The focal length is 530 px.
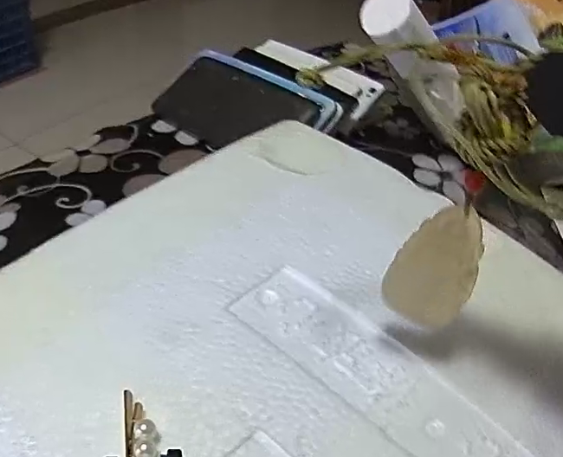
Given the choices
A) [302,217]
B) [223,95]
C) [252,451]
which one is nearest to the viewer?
[252,451]

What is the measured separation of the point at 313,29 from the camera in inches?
85.08

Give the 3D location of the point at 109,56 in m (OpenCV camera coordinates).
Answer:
(-0.559, -0.621, 1.737)

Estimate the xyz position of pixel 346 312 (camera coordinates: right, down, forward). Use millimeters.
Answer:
(21, 26, 171)

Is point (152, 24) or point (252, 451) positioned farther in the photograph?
point (152, 24)

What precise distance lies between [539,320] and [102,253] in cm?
16.2

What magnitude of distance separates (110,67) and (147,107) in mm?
346

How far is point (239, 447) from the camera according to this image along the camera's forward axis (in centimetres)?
12.9

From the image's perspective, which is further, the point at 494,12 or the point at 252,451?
the point at 494,12

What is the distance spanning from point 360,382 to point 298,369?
0.019 m

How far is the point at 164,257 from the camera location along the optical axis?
18.1 centimetres

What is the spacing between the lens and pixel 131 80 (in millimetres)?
1583

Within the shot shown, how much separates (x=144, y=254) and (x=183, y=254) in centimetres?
1.4

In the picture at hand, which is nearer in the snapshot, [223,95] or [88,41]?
[223,95]

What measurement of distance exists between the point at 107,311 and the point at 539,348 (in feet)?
0.490

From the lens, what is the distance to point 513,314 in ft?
0.602

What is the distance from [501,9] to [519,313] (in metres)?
0.430

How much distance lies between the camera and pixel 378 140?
467 millimetres

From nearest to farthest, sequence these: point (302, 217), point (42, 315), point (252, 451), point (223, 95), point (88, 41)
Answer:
point (252, 451), point (42, 315), point (302, 217), point (223, 95), point (88, 41)

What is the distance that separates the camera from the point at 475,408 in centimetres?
14.9

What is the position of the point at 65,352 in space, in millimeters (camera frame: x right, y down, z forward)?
(-63, 36, 144)

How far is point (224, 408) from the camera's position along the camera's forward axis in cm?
13.7

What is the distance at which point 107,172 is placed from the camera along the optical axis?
0.388 meters
